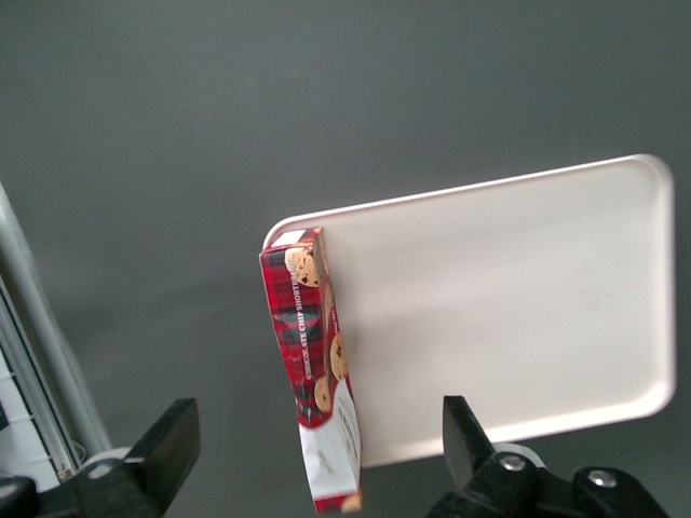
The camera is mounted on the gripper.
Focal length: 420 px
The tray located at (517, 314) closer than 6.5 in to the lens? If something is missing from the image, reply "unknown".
No
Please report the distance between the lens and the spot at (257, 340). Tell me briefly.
The spot at (257, 340) sits about 13.9 in away.
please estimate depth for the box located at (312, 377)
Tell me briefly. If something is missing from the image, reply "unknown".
The depth is 9.4 in.
